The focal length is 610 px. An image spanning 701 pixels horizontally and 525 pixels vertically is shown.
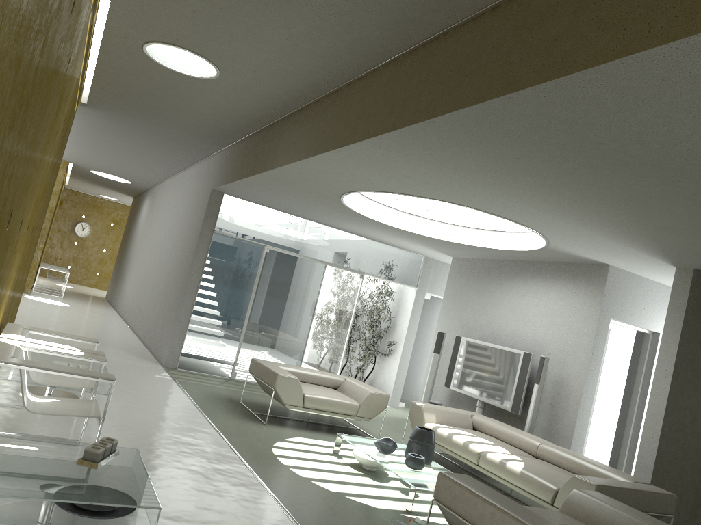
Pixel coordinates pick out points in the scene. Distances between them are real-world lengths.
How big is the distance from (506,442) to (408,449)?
1588mm

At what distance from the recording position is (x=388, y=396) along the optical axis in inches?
288

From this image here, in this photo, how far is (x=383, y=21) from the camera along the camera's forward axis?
3.94 m

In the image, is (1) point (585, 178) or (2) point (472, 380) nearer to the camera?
(1) point (585, 178)

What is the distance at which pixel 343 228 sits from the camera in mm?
9781

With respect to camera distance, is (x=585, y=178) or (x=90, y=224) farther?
(x=90, y=224)

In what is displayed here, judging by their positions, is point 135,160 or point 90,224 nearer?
point 135,160

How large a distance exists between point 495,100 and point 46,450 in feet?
10.1

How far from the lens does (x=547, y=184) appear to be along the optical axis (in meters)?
4.55

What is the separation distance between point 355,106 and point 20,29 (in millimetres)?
3645

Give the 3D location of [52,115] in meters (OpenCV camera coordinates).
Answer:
(-1.72, -0.85, 3.50)

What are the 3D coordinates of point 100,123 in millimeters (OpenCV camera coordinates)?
(-3820, -2133, 9295)

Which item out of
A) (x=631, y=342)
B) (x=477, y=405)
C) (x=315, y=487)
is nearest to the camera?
(x=315, y=487)

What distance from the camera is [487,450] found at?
6086 millimetres

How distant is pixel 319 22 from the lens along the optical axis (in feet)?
13.7

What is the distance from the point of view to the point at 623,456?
7536 mm

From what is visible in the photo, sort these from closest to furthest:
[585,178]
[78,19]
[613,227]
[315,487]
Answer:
[78,19], [585,178], [315,487], [613,227]

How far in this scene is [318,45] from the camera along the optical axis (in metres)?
4.55

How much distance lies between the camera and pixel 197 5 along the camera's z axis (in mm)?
4382

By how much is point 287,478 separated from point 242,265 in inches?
191

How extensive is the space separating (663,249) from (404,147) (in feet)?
9.54

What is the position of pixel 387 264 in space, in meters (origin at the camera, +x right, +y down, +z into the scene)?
(0.63, 0.04, 10.39)

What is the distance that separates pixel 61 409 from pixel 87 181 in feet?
51.5
